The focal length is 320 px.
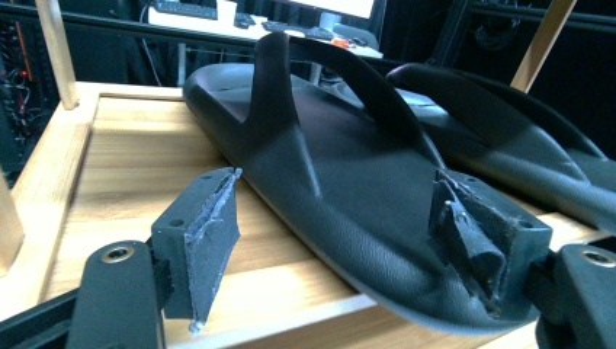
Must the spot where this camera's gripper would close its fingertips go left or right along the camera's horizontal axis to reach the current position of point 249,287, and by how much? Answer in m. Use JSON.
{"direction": "left", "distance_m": 0.030}

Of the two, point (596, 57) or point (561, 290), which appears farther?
point (596, 57)

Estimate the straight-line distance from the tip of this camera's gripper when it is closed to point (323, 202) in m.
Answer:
0.017

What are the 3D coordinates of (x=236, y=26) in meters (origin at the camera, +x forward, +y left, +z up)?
(1.309, 0.300, 0.615)

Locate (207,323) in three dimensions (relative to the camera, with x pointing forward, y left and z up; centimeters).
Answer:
(8.8, 2.8, -4.2)

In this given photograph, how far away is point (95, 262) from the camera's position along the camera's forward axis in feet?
0.199

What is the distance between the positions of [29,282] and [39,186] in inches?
2.09

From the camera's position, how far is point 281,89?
16.0 centimetres

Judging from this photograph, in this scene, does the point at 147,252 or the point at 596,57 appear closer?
the point at 147,252

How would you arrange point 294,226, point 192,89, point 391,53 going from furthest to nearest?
point 391,53 > point 192,89 > point 294,226

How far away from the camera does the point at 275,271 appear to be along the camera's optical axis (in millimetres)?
119

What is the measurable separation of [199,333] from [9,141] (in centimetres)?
165.7

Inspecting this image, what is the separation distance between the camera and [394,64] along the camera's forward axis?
4.403 ft

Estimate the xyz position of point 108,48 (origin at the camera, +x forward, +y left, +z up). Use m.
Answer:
(1.362, 0.870, 0.549)

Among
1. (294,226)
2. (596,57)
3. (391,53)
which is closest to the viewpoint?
(294,226)

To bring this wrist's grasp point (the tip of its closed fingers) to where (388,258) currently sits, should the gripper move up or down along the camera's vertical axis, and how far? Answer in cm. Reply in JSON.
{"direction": "down", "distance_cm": 2.3}

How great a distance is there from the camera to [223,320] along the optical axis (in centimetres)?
9.8

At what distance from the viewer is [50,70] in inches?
60.94

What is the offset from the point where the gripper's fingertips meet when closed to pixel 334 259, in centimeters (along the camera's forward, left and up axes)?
(0.7, -0.1, -2.5)

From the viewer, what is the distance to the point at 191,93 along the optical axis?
0.223 metres

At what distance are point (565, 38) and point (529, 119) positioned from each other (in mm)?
1125

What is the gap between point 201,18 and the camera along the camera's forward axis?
1289 mm

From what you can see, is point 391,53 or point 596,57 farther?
point 391,53

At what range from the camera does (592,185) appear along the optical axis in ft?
0.642

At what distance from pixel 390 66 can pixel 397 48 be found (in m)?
0.142

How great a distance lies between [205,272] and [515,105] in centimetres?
26.6

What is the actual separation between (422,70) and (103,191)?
245 millimetres
